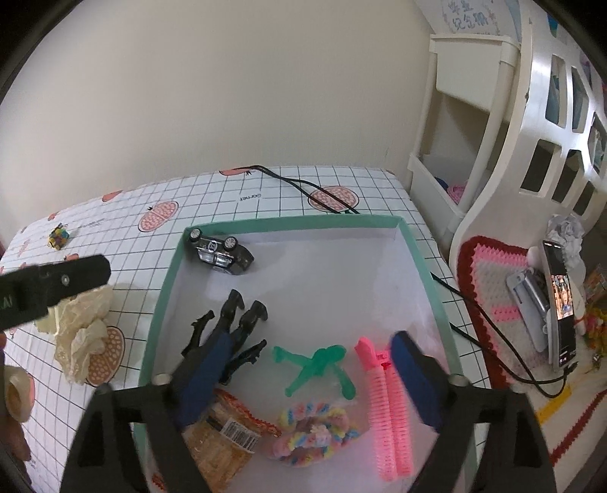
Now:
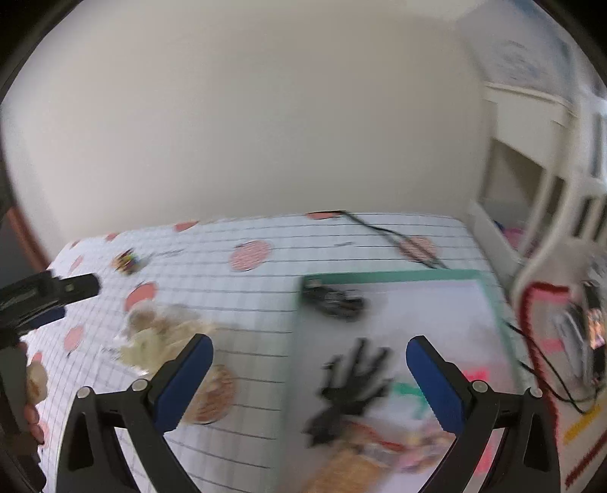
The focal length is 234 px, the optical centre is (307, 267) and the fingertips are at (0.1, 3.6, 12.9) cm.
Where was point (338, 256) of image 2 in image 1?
[239, 209]
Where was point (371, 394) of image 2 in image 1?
[237, 357]
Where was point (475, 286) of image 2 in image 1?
[396, 237]
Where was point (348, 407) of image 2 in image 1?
[207, 371]
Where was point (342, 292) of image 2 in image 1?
[222, 242]
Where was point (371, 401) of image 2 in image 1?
[242, 367]
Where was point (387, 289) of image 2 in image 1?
[283, 240]
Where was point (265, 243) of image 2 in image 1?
[173, 202]
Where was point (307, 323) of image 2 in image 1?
[190, 278]
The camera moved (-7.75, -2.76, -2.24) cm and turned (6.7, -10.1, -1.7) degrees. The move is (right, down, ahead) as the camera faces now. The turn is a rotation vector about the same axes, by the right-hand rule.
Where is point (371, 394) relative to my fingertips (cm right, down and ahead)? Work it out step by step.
Match in image 1: (237, 357)
Lens distortion: too large to triangulate
Estimated depth ≈ 16.7 cm
Right of the camera ≈ 5.2 cm
Down from the camera ≈ 10.5 cm
From the fingertips = (right, down, depth) - fingertips = (5.2, 10.5, 16.7) - (0.1, 3.6, 12.9) = (5.1, 6.9, 3.8) cm
If I closed now, would that point be between the fingertips? no
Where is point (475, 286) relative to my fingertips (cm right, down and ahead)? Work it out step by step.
Match in image 1: (396, 237)
Lens distortion: too large to triangulate
Estimated depth ≈ 23.9 cm
Right of the camera ≈ 21.3 cm
Down from the camera ≈ 2.5 cm
From the fingertips = (right, down, depth) - fingertips = (21.3, 2.5, 23.9) - (0.1, 3.6, 12.9) = (21.2, -1.1, 11.0) cm
If I closed now, would that point be between the fingertips? no
